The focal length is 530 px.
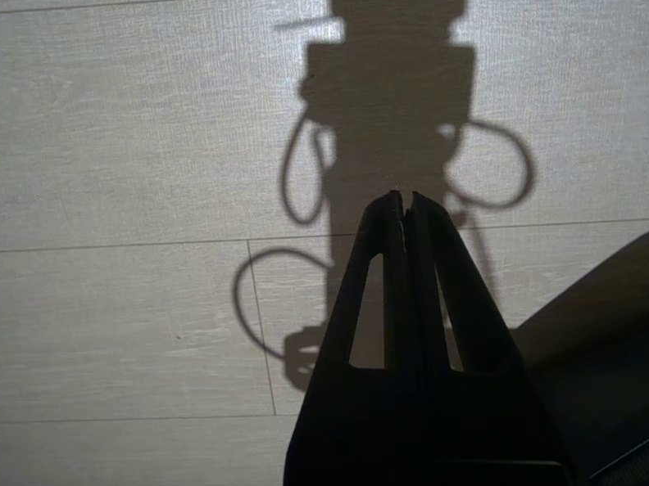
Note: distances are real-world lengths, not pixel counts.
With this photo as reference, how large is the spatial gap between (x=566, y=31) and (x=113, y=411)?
544 millimetres

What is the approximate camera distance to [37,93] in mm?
433

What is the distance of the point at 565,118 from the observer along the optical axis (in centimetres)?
40.6

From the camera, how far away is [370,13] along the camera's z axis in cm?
38.8

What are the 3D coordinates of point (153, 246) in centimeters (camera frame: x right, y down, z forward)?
(-14.9, 0.3, 47.8)

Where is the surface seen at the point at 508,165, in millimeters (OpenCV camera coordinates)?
(150, -63, 424)

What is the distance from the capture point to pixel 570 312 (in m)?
0.473

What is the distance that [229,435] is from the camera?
1.848 feet

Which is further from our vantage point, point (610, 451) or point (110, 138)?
point (110, 138)

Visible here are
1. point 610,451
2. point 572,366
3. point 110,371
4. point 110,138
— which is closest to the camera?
point 610,451

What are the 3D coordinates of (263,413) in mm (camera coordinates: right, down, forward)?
(-61, 173, 548)

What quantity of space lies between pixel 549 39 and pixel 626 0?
0.059 metres

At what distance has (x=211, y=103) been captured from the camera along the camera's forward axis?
42.3 cm

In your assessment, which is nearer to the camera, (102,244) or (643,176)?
(643,176)

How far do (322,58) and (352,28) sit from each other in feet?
0.104

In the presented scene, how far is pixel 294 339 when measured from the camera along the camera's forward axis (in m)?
0.506

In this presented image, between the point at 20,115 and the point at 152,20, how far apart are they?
0.139 m

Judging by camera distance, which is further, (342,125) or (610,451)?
(342,125)

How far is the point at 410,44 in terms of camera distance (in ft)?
1.292

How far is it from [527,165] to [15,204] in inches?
17.08

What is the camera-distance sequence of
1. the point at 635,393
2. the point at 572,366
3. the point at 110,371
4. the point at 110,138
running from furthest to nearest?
the point at 110,371 → the point at 572,366 → the point at 110,138 → the point at 635,393

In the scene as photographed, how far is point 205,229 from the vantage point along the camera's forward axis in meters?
0.467

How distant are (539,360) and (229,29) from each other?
15.64 inches
